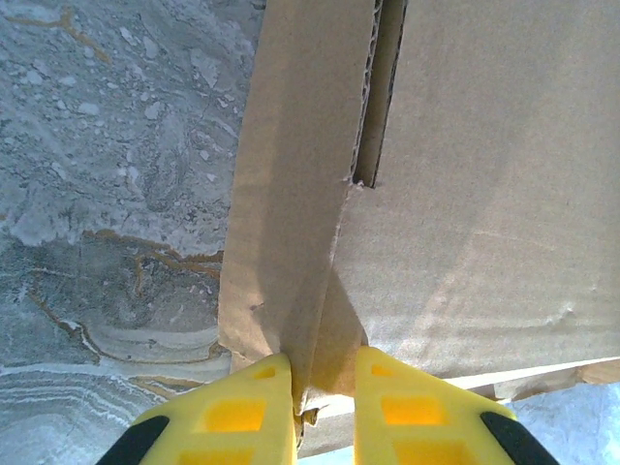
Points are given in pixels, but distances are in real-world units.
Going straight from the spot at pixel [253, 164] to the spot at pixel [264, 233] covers 22 millimeters.
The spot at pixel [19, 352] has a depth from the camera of 93 millimeters.
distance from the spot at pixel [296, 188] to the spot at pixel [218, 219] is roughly 37 millimeters
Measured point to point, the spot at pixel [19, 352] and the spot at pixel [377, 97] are 106 millimeters apart.
